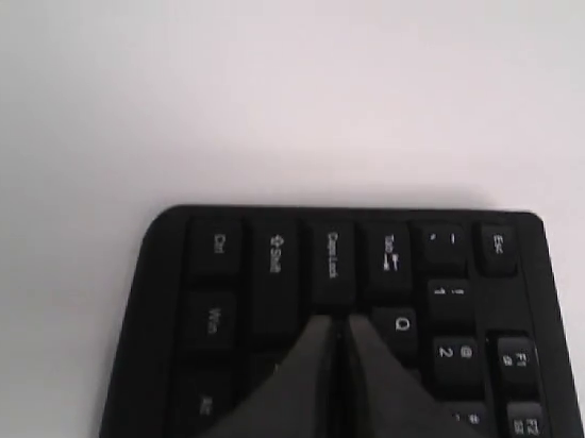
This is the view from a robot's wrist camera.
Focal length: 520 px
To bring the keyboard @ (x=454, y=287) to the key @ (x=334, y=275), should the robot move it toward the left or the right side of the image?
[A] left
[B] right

[A] left

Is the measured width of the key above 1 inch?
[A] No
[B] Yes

[A] No

